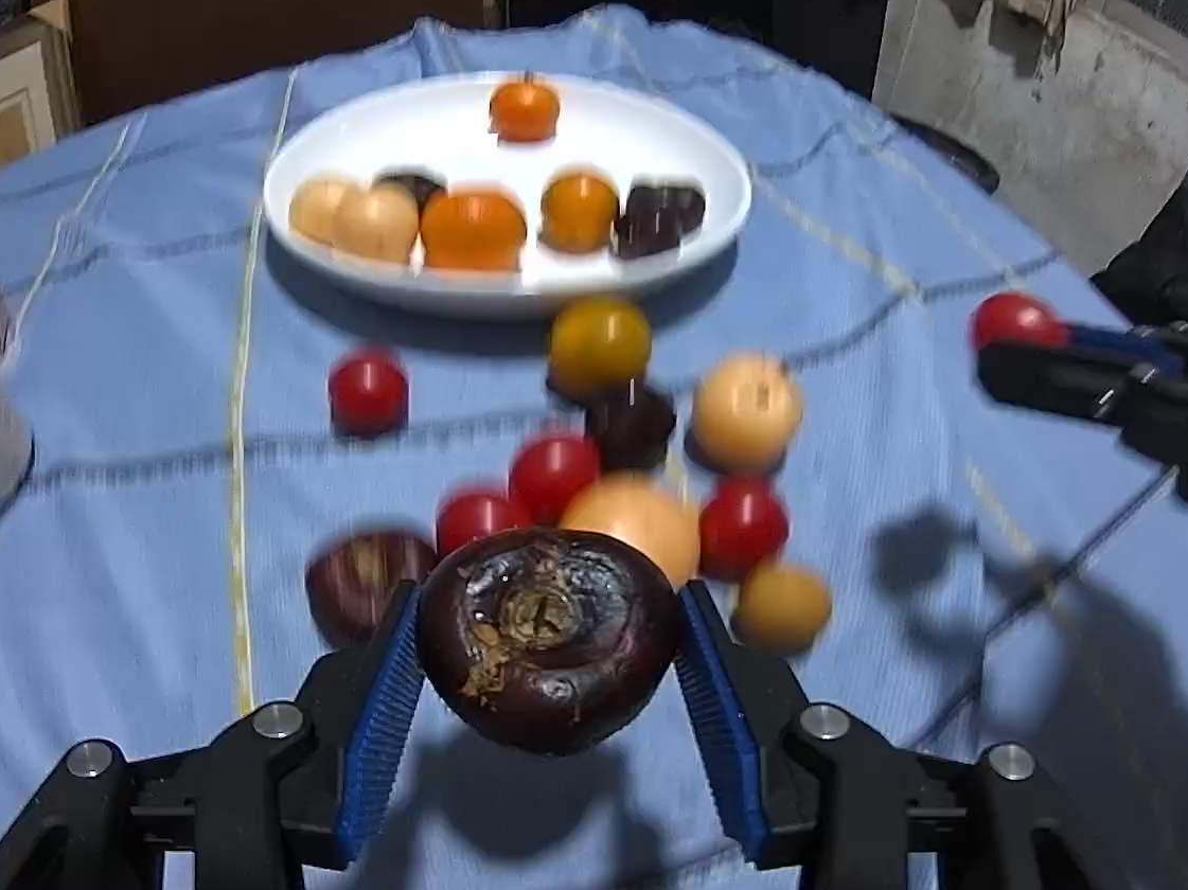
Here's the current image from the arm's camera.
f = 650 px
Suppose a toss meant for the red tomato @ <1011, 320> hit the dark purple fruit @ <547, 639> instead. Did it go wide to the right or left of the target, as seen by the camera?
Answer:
left
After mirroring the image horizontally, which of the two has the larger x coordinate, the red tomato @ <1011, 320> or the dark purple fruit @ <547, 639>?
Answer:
the dark purple fruit
